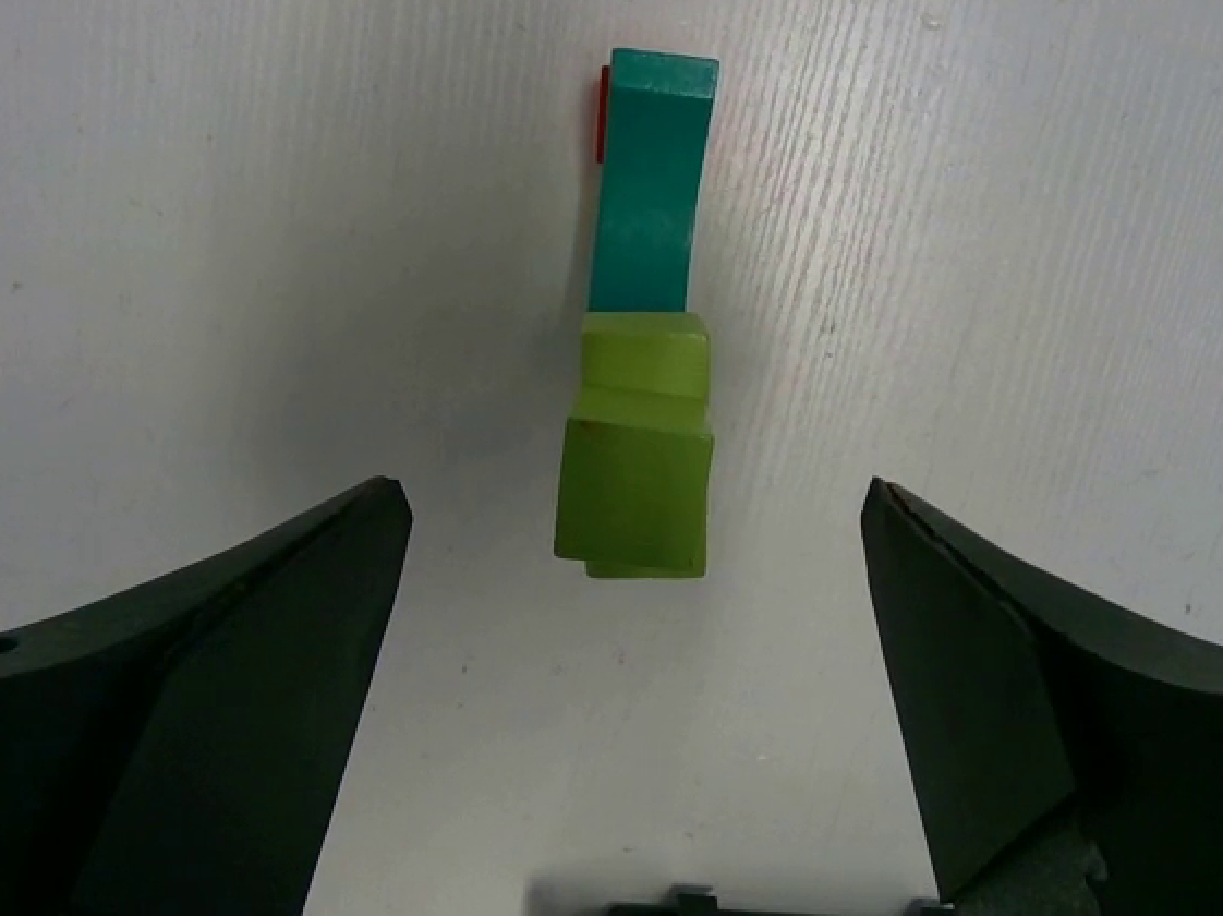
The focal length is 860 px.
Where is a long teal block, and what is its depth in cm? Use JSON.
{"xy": [661, 92], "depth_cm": 19.4}
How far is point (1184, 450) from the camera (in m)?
0.271
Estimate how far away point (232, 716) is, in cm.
9.2
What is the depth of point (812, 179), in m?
0.247
